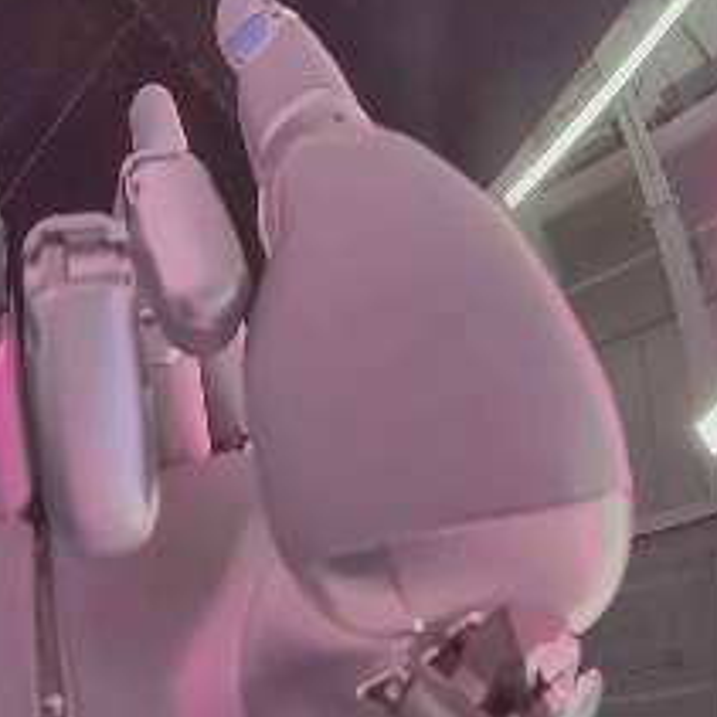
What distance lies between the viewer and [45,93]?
627mm

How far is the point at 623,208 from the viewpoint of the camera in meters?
2.535

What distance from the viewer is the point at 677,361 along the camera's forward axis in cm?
225.5

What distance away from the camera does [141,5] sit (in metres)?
0.781

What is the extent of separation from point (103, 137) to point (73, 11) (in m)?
0.229

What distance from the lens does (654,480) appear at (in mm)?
2240

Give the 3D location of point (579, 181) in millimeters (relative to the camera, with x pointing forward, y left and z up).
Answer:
(2719, -1453, 818)

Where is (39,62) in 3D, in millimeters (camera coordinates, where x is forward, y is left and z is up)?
(612, 579, 396)

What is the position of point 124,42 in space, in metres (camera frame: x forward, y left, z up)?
(0.764, 0.490, 0.508)

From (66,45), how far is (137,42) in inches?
7.00

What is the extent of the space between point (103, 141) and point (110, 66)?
5.54 inches

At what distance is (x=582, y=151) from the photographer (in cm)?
276.2

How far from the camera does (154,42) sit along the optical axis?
32.58 inches

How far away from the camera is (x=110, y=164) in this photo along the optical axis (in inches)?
28.98

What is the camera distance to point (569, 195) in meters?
2.774
